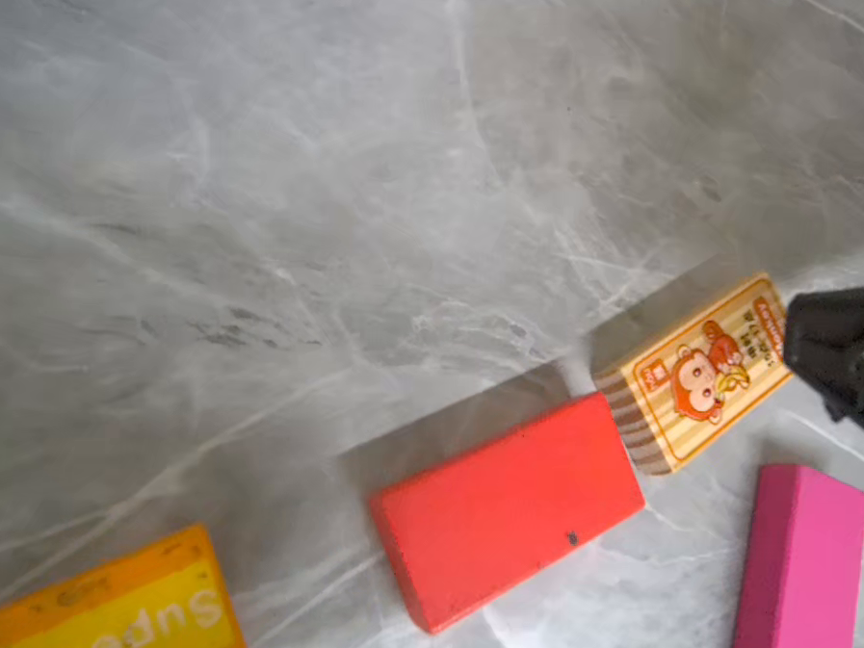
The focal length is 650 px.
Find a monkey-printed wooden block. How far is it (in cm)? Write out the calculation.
Position in the image: (701, 375)
Opposite edges: (676, 328), (733, 423)
Span in the image = √((733 − 676)² + (423 − 328)²) = 111 px
Physical span ≈ 2.9 cm
Depth = focal length × physical span ÷ span in the image = 650 × 2.9 ÷ 111 = 17.0 cm
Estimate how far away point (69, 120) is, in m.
0.136
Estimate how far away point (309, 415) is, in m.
0.146
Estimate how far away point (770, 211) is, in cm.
21.4
